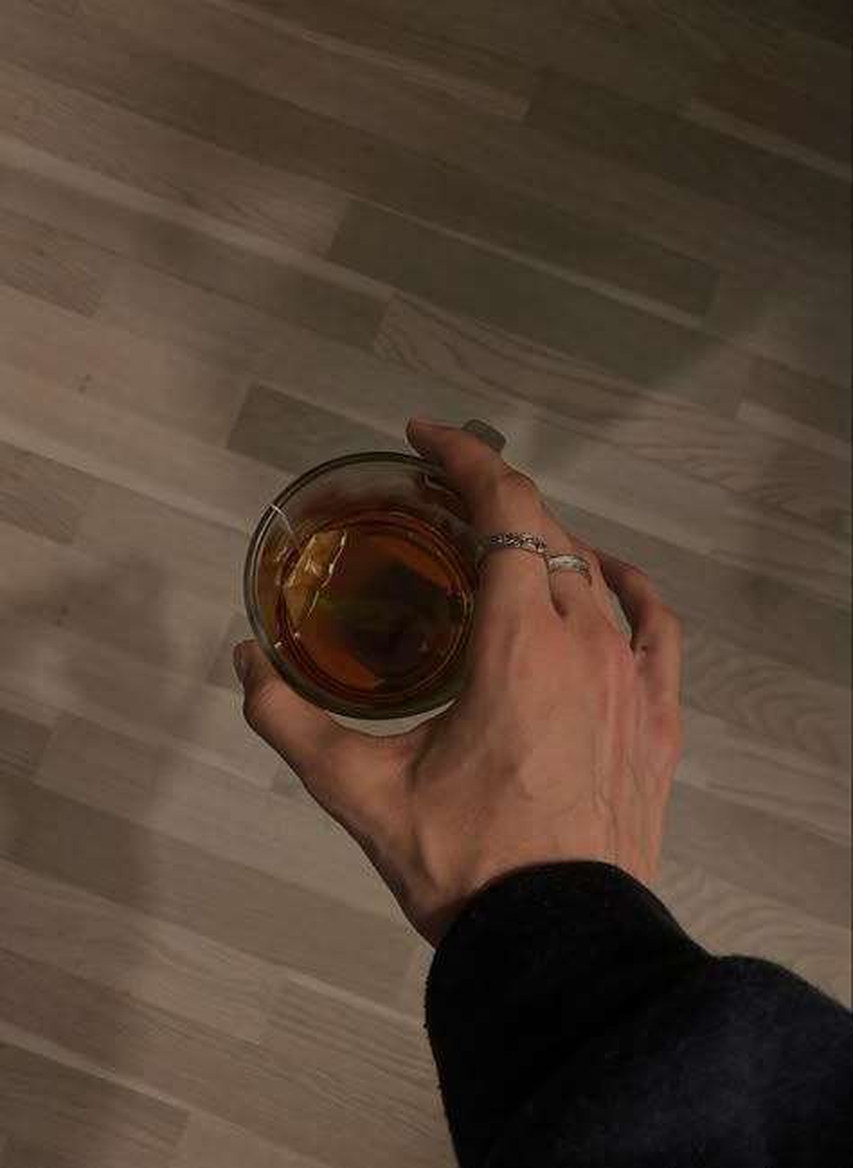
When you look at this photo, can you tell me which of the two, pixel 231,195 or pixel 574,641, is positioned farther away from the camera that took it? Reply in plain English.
That would be pixel 231,195.
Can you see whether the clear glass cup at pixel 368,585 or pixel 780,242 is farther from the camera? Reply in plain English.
It would be pixel 780,242.
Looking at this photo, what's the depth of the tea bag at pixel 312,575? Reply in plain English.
0.468 m, roughly.
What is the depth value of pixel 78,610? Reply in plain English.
The depth is 0.608 m.
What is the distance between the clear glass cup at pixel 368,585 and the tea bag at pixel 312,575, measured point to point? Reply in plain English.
I get 0.018 m.
